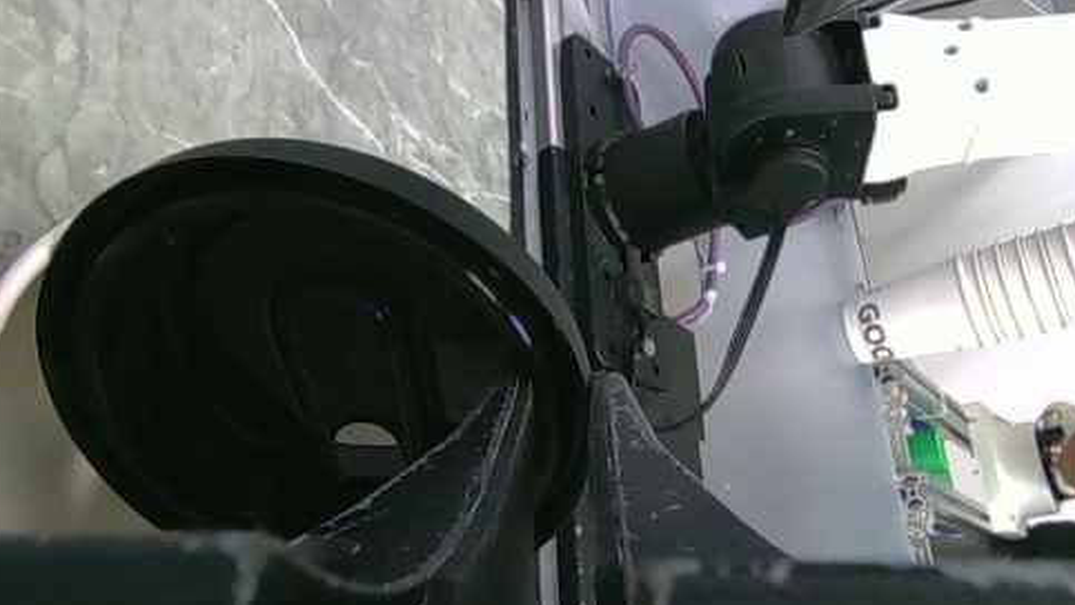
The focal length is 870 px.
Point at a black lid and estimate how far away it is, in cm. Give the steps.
Location: (257, 296)
Edge pixels: (38, 331), (581, 345)
Size in pixels = √((581 − 38)² + (345 − 331)²) = 543 px
Actual size ≈ 8.6 cm
Depth = focal length × actual size / size in pixels = 870 × 8.6 / 543 = 13.8 cm
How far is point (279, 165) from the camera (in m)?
0.128
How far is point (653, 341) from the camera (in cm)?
45.8
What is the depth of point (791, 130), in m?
0.380
